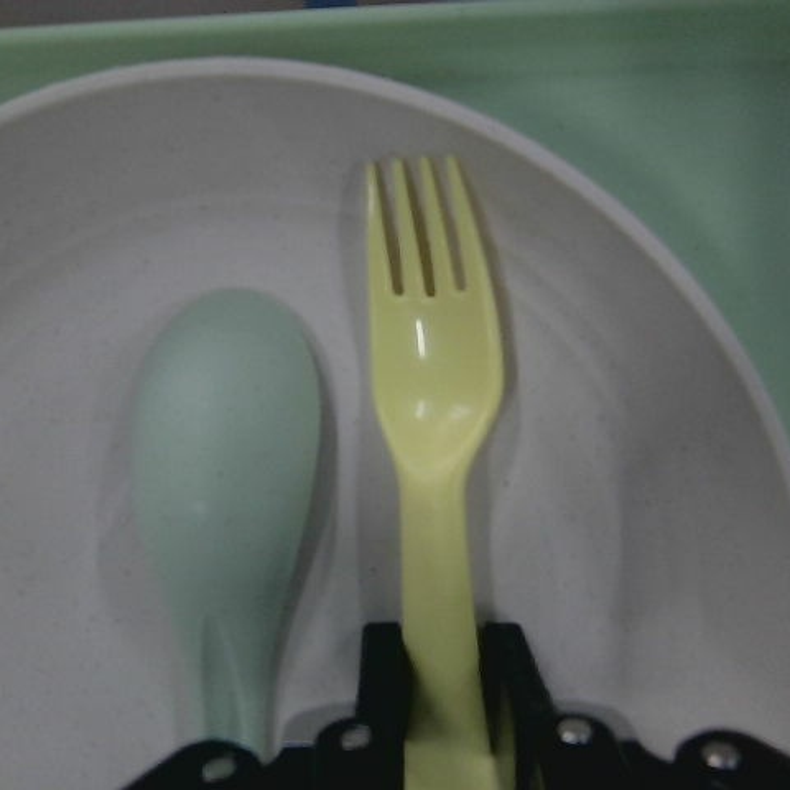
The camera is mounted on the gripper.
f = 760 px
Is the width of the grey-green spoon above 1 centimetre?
yes
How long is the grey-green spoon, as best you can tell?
8.0 centimetres
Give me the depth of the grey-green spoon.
13.9 centimetres
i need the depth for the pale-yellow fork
14.0 centimetres
